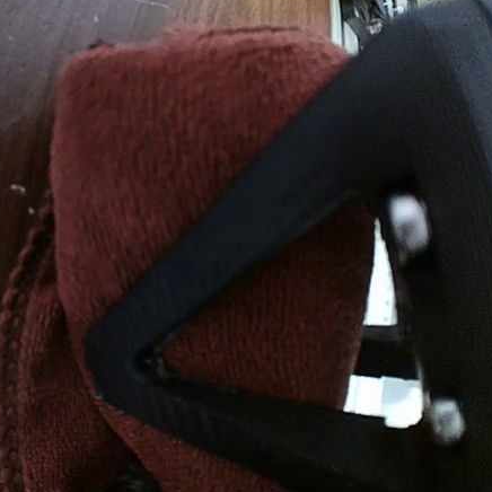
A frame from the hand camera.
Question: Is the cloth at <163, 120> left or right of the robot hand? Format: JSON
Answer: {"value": "left"}

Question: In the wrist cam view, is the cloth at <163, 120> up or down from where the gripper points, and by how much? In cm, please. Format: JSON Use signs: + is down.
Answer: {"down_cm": -8.0}

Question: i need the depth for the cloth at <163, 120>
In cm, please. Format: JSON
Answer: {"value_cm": 5.3}

